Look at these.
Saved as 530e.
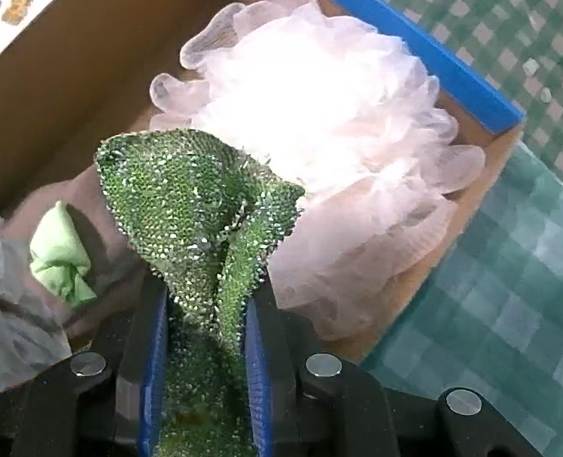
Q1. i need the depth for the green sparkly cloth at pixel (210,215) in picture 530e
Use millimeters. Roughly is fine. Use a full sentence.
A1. Judging by eye, the green sparkly cloth at pixel (210,215) in picture 530e is 103 mm from the camera.

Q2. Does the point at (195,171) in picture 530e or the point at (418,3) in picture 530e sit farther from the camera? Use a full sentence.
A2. In terms of distance to the camera, between the point at (195,171) in picture 530e and the point at (418,3) in picture 530e the larger belongs to the point at (418,3) in picture 530e.

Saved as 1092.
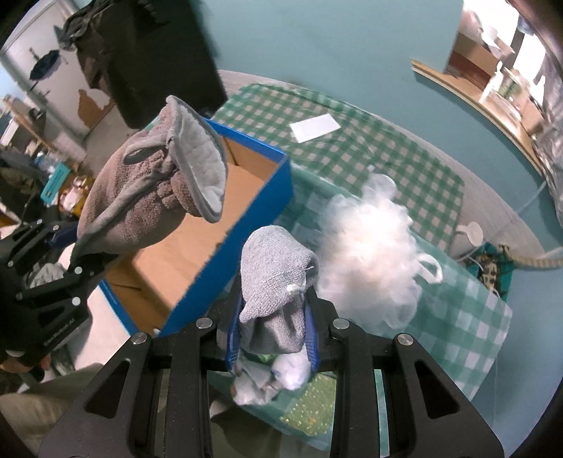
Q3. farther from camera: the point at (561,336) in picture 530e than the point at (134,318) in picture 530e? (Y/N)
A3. Y.

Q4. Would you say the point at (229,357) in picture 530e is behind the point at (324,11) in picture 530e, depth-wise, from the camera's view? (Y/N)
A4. N.

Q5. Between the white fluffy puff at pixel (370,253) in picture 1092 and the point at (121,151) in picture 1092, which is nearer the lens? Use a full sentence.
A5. Comparing the point at (121,151) in picture 1092 and the white fluffy puff at pixel (370,253) in picture 1092, the smaller distance from the camera belongs to the point at (121,151) in picture 1092.

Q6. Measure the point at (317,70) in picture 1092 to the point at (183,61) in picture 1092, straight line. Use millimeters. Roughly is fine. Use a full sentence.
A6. In the real scene, the point at (317,70) in picture 1092 and the point at (183,61) in picture 1092 are separated by 669 mm, point to point.

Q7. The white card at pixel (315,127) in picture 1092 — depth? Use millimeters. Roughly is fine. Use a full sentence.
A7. The photo places the white card at pixel (315,127) in picture 1092 at a depth of 811 mm.

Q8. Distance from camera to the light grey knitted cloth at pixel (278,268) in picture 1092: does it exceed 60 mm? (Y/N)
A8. Y.

